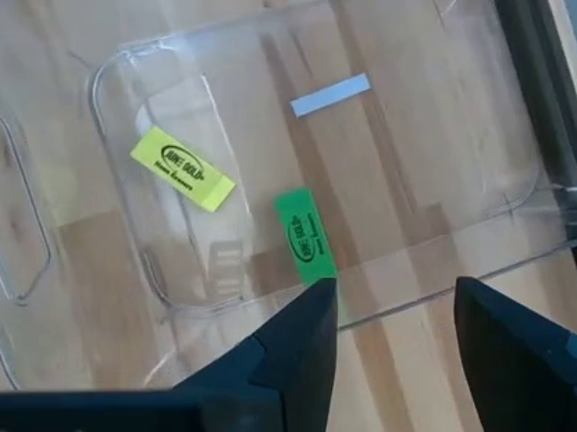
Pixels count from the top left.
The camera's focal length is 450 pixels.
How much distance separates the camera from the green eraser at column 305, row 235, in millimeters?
241 mm
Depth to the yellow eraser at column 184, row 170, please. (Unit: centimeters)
24.2 cm
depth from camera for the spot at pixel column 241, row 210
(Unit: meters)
0.247 m
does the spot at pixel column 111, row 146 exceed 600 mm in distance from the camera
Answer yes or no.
no
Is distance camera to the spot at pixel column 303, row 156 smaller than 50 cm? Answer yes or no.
yes
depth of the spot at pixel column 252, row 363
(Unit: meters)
0.066 m
